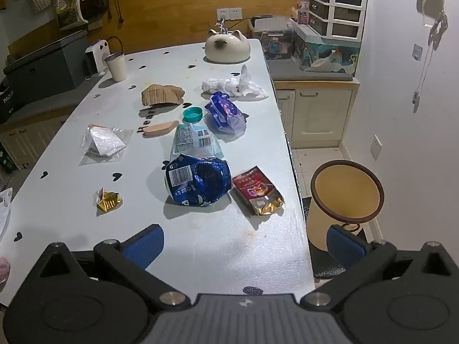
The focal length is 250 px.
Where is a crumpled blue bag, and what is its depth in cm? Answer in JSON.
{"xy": [225, 113], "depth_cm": 51.9}
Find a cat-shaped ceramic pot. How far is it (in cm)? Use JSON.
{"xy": [225, 48], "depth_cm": 80.6}
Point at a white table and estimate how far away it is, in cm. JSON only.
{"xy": [63, 133], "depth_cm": 62.2}
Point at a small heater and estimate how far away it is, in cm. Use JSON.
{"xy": [95, 60], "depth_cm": 135.8}
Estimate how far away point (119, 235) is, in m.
0.38
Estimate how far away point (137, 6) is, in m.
1.34
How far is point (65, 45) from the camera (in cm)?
116.7
